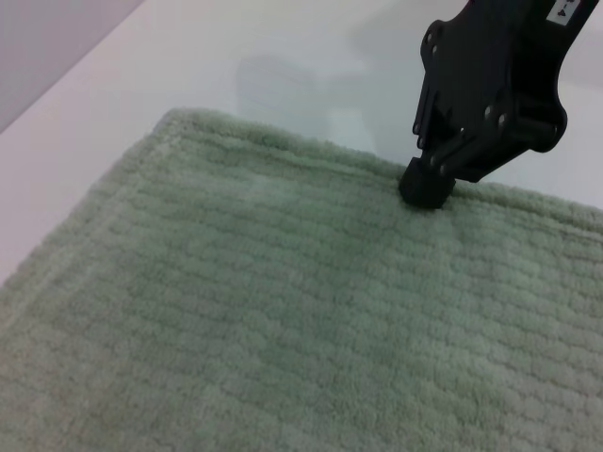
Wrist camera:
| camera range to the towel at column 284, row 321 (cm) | 25 |
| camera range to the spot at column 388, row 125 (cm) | 33 |
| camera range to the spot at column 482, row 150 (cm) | 23 |
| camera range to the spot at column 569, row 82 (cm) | 35 |
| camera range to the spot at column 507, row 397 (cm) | 22 |
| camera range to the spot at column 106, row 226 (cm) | 29 |
